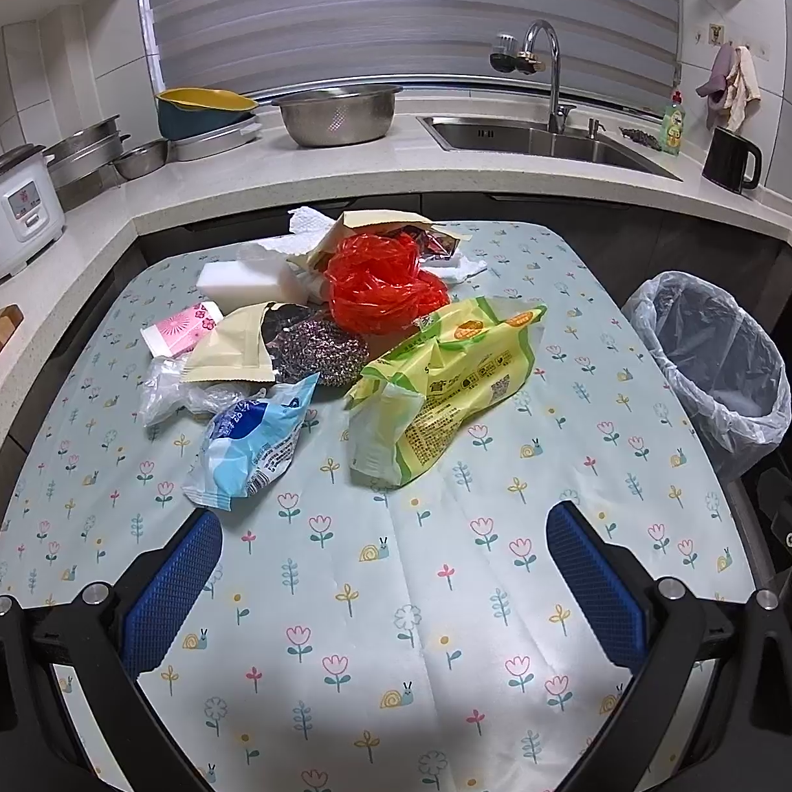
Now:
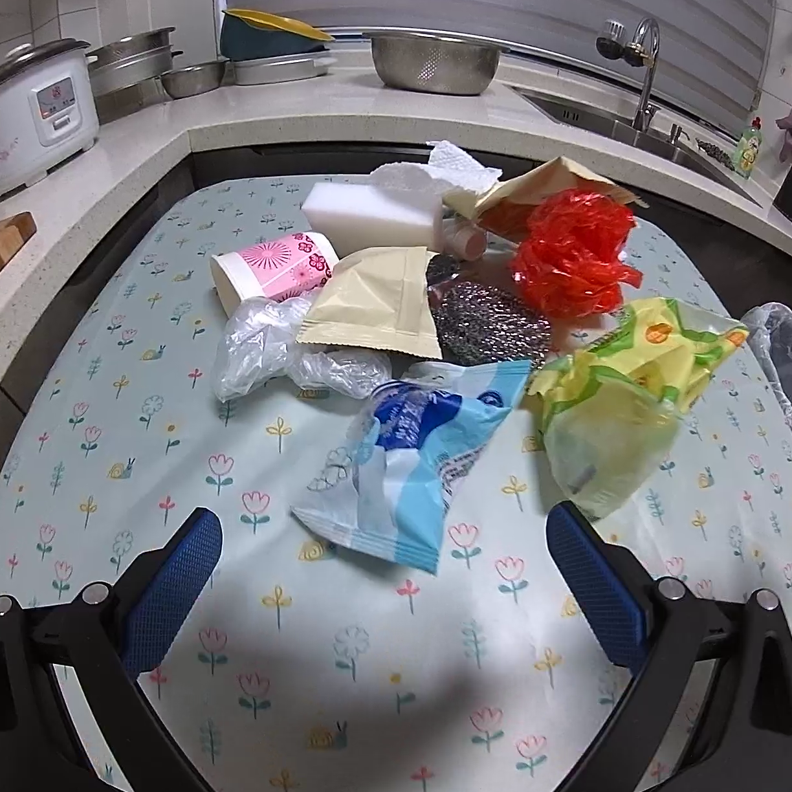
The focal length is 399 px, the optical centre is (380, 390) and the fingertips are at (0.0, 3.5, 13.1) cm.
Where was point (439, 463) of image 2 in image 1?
[264, 451]
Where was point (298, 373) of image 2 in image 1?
[187, 403]
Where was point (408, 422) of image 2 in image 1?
[226, 422]
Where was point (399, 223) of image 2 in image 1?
[257, 286]
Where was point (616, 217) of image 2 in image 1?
[390, 248]
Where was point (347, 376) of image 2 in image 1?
[214, 401]
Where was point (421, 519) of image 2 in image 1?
[227, 481]
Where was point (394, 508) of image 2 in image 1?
[212, 474]
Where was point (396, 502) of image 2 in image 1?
[214, 470]
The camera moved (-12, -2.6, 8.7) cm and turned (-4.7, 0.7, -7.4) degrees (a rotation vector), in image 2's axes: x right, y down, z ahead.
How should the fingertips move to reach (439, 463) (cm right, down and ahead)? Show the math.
Same point in image 1: (264, 451)
Lens distortion: small
Corrected for the turn = (264, 451) rotated by (4.7, -0.7, 7.4) degrees = (255, 402)
Shift in x = 255 - 439 = -184 px
Pixels from centre = 255 - 380 = -125 px
Depth = (focal length * move right - pixels from centre * move ahead) / shift = (399 * (-12) - (-125) * 8.7) / (-184) = (-4788 - (-1087.5)) / (-184) = -3700.5 / (-184) = 20.1 cm
Right of the camera = (x - centre x) * depth / focal length = (439 - 380) * 20.1 / 399 = 3.0 cm
Down from the camera = (y - centre y) * depth / focal length = (463 - 390) * 20.1 / 399 = 3.7 cm
From the fingertips = (right, down, depth) - fingertips = (3.0, 3.7, 20.1) - (0.0, 3.5, 13.1) = (3.0, 0.2, 7.0) cm
Between the fingers? no
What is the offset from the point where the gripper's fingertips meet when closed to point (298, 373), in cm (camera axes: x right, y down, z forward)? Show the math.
Same point in image 1: (187, 403)
Lens distortion: too large to triangulate
Depth by eye ~ 22.0 cm
Right of the camera = (x - centre x) * depth / focal length = (298 - 380) * 22.0 / 399 = -4.5 cm
Down from the camera = (y - centre y) * depth / focal length = (373 - 390) * 22.0 / 399 = -0.9 cm
From the fingertips = (right, down, depth) - fingertips = (-4.5, -0.9, 22.0) - (0.0, 3.5, 13.1) = (-4.5, -4.4, 8.9) cm
Between the fingers? no
